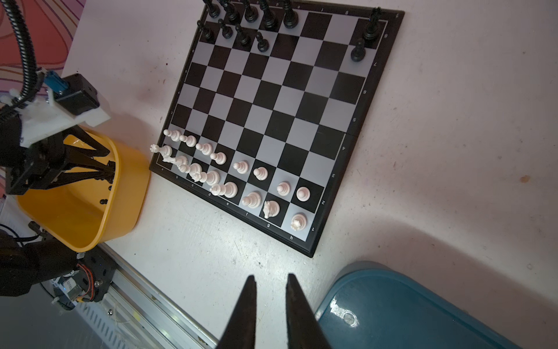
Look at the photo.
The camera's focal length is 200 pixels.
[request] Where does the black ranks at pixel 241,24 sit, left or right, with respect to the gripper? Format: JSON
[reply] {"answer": "left"}
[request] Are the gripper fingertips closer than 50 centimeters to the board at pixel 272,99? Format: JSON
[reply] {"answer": true}
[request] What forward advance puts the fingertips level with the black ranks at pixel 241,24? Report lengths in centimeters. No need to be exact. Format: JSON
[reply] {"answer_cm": 29}
